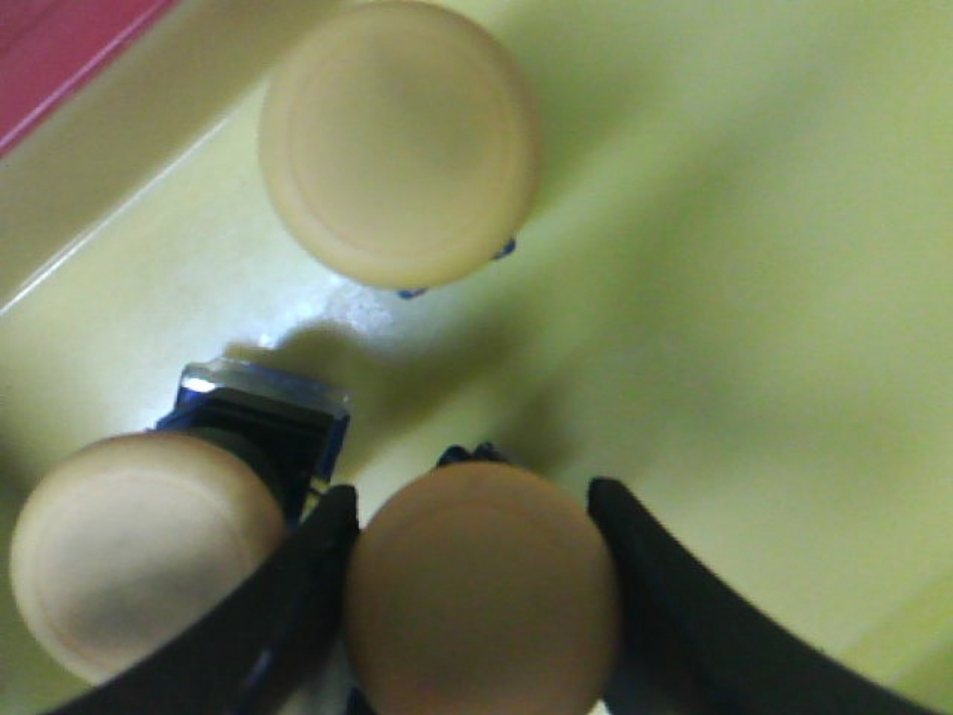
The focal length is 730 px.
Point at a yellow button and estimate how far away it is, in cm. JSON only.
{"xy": [402, 122], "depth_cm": 9.6}
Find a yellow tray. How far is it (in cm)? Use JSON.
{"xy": [712, 326], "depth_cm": 17.6}
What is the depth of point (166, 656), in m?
0.071
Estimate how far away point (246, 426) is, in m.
0.146
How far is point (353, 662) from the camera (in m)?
0.089
